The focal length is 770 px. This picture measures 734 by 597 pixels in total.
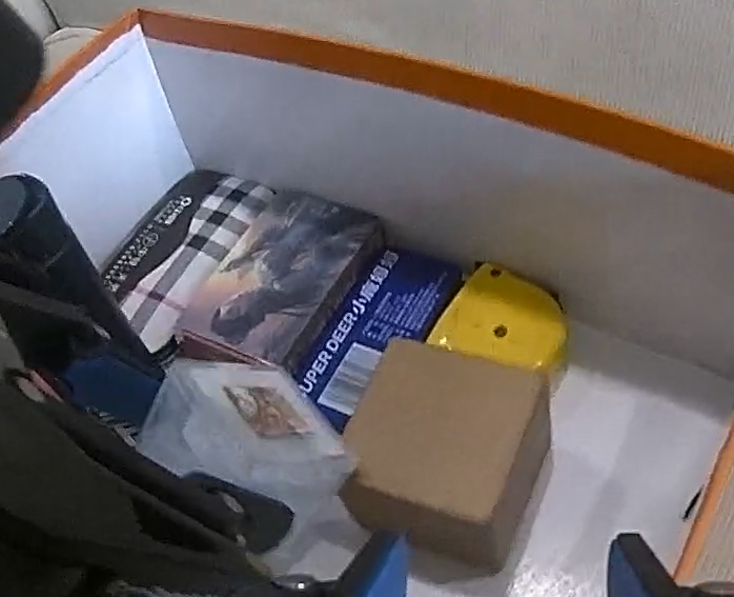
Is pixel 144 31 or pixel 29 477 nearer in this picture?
pixel 29 477

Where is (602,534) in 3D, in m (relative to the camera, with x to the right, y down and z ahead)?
(0.089, 0.090, 0.283)

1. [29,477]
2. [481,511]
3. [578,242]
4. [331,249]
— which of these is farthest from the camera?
[331,249]

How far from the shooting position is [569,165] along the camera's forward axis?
0.907 ft

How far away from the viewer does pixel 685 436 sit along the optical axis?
299 mm

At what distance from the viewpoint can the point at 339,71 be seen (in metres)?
0.31

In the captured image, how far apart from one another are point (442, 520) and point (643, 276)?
12.3cm

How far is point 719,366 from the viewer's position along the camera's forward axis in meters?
0.31

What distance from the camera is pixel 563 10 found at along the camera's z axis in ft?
1.35

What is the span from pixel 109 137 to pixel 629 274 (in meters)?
0.25

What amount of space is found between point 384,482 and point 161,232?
20.2 centimetres

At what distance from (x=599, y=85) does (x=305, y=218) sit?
0.18 m

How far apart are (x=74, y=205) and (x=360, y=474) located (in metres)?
0.20

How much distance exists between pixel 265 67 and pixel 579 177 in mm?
142

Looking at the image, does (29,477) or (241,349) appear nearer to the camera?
(29,477)

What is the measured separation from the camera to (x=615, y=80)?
0.41 meters

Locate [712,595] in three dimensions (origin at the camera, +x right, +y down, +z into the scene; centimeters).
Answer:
(4.4, 3.8, 9.0)

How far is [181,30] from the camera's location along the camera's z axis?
33.4 cm

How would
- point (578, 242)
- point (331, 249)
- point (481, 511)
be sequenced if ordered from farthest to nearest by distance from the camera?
point (331, 249) > point (578, 242) > point (481, 511)

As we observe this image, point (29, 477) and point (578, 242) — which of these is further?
point (578, 242)

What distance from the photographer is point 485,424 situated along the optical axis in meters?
0.28

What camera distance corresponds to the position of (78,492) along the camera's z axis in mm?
144

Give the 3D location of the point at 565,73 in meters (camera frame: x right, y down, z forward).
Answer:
(0.110, -0.131, 0.429)
